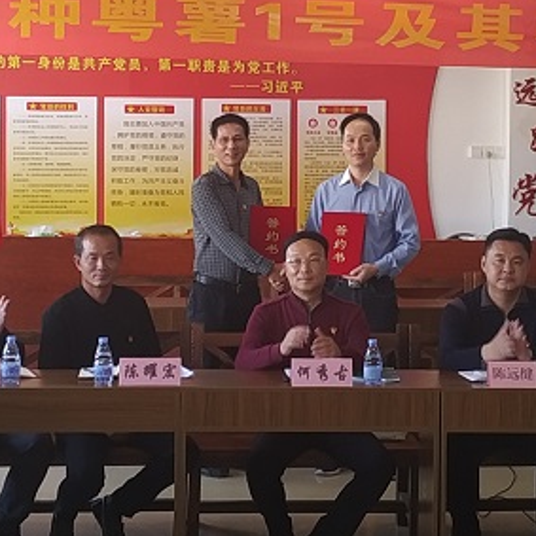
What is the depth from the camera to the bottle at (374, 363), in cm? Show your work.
Edges: (373, 337), (373, 384)
True size across the view: about 15.7 cm
Size in pixels = 384 - 337 = 47 px
Focal length: about 790 px
Depth = focal length * true size / size in pixels = 790 * 15.7 / 47 = 263.9 cm
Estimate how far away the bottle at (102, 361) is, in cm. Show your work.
Edges: (104, 336), (101, 386)
True size across the view: about 17.1 cm
Size in pixels = sqrt((104 - 101)^2 + (386 - 336)^2) = 50 px
Depth = focal length * true size / size in pixels = 790 * 17.1 / 50 = 270.2 cm
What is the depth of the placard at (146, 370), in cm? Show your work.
Edges: (118, 372), (182, 372)
True size across the view: about 21.3 cm
Size in pixels = 182 - 118 = 64 px
Depth = focal length * true size / size in pixels = 790 * 21.3 / 64 = 262.9 cm
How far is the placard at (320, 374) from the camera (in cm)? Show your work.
Edges: (287, 372), (353, 372)
True size across the view: about 22.0 cm
Size in pixels = 353 - 287 = 66 px
Depth = focal length * true size / size in pixels = 790 * 22.0 / 66 = 263.3 cm
